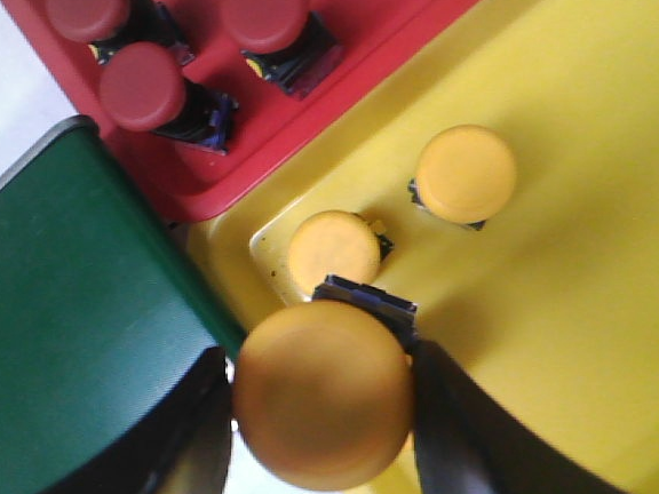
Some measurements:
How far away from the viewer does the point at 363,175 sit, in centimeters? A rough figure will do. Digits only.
30
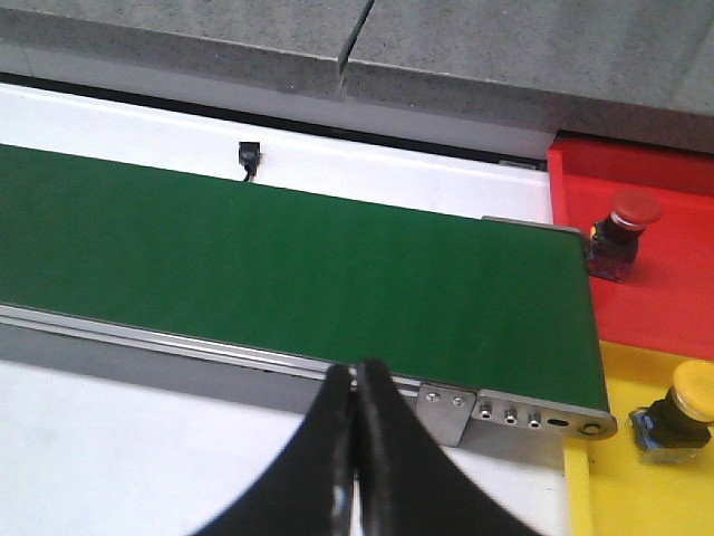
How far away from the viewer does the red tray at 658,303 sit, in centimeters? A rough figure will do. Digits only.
46
